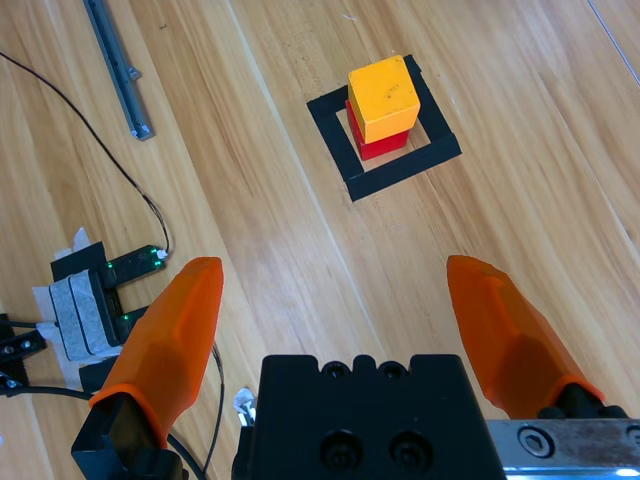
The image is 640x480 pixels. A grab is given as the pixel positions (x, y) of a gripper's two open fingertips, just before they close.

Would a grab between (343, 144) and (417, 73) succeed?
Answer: Yes

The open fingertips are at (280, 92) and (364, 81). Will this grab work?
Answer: No

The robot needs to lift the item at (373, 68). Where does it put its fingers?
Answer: [[343, 122], [421, 95]]

